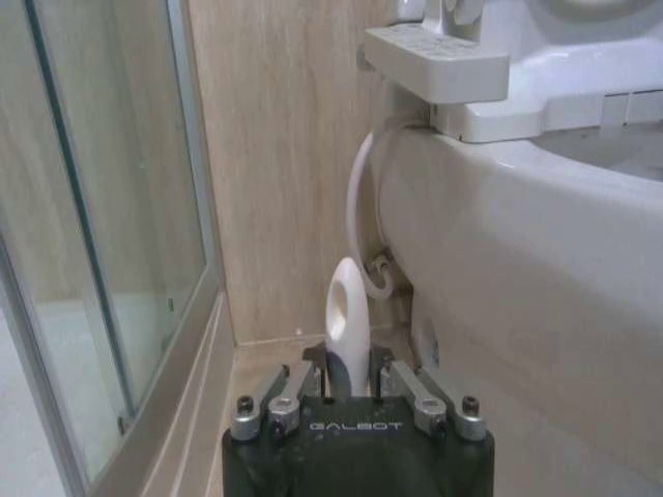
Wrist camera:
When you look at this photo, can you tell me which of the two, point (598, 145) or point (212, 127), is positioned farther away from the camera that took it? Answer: point (212, 127)
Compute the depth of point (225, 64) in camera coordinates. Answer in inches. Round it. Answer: 25 inches
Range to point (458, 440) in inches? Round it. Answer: 5 inches
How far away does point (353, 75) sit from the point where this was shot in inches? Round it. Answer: 26 inches
